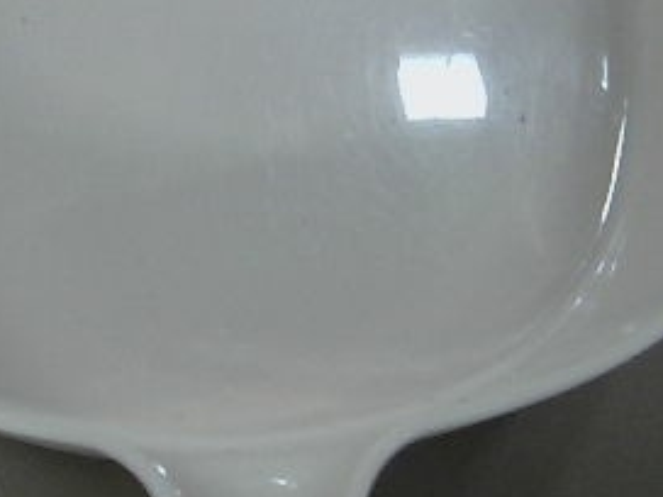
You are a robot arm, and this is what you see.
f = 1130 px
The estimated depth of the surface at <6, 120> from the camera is 246 millimeters.
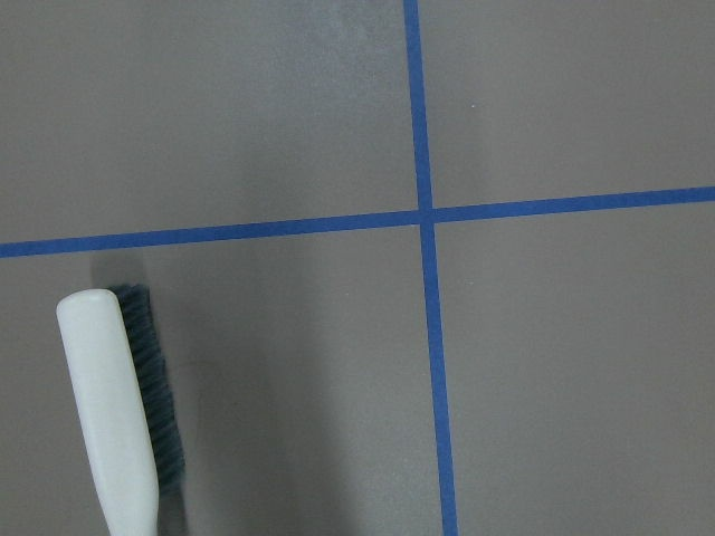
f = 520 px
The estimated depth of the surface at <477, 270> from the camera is 357 millimeters.
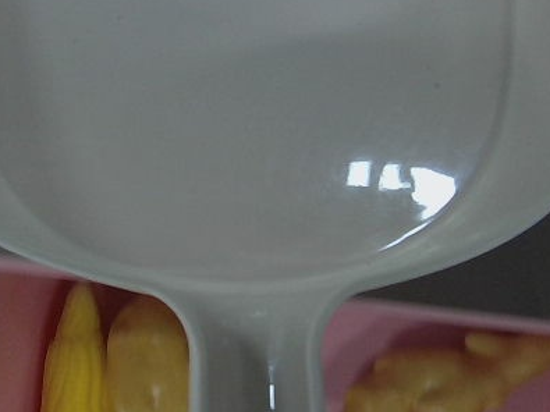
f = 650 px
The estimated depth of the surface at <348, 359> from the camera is 391 millimeters.
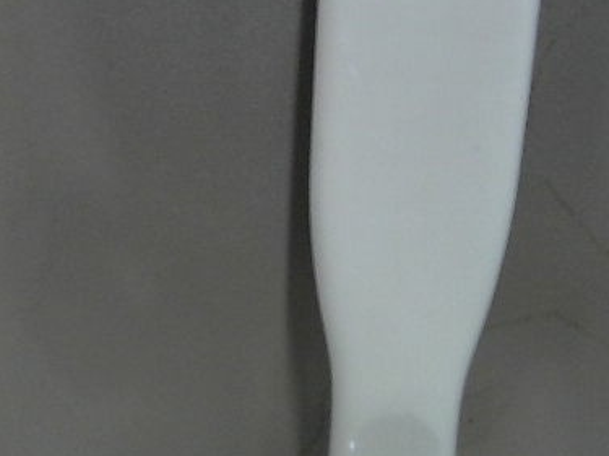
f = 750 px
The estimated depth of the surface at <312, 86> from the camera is 184 millimeters.
